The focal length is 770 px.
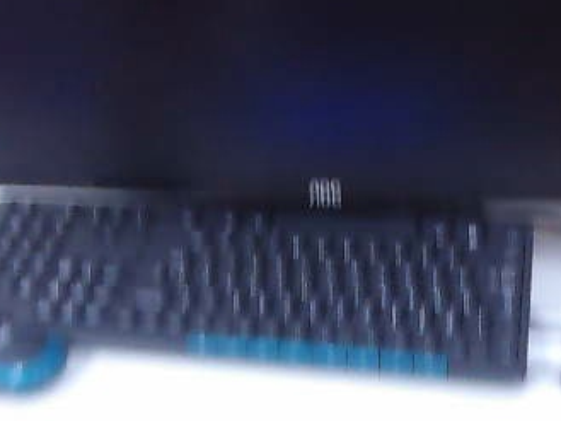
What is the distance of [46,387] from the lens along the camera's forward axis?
538 mm

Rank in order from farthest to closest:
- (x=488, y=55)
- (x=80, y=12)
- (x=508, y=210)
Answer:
(x=508, y=210), (x=80, y=12), (x=488, y=55)

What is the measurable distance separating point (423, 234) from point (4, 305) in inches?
12.45

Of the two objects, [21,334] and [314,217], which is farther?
[314,217]

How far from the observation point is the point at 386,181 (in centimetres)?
54.8

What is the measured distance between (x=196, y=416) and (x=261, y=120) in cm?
20.5

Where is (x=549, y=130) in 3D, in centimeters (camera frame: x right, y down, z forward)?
(17.3, -5.2, 49.4)

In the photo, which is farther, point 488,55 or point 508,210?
point 508,210

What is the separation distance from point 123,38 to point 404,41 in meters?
0.187

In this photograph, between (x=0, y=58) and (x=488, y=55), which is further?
(x=0, y=58)

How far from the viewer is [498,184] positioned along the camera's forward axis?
1.728ft

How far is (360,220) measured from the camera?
589 millimetres

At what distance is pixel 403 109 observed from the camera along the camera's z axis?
512 mm

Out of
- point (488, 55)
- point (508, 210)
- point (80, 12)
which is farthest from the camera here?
point (508, 210)

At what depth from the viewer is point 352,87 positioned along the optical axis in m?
0.513

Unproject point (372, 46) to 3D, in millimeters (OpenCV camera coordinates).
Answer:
(58, -102, 494)

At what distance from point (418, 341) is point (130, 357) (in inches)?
8.13

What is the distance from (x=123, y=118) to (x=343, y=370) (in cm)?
23.9

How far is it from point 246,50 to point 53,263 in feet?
0.762

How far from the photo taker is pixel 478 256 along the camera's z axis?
1.791ft

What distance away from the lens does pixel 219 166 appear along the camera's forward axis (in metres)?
0.577

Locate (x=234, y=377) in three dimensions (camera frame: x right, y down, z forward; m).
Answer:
(-0.032, 0.115, 0.527)

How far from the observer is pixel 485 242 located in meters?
0.554
